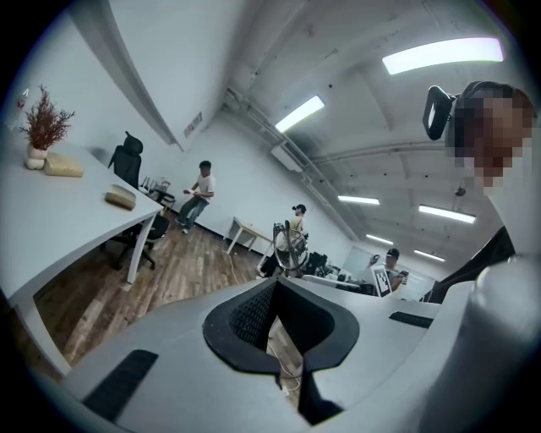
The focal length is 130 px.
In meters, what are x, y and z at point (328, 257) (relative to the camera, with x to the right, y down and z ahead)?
(2.732, 2.116, 5.975)

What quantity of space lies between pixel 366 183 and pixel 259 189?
10.822ft

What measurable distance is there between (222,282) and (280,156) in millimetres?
3342

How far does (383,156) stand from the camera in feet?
7.29

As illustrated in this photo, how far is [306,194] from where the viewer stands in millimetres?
4538

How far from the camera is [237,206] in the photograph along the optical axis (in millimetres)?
3532

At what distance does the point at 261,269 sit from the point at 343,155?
11.003 feet

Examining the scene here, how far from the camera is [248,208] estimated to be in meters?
3.70

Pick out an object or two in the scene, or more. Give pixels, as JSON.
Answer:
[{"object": "white table", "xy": [50, 211]}]

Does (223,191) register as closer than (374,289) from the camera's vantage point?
No

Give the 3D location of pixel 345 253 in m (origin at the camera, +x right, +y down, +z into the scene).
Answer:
(3.998, 2.124, 6.486)

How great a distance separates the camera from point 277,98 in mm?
2014

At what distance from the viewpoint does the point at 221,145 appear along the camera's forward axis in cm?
298.0

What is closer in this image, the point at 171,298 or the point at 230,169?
the point at 171,298

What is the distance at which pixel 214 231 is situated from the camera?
3368mm

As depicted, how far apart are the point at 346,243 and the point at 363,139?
18.941ft

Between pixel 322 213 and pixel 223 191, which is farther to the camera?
pixel 322 213

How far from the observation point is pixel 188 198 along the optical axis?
287.6 cm
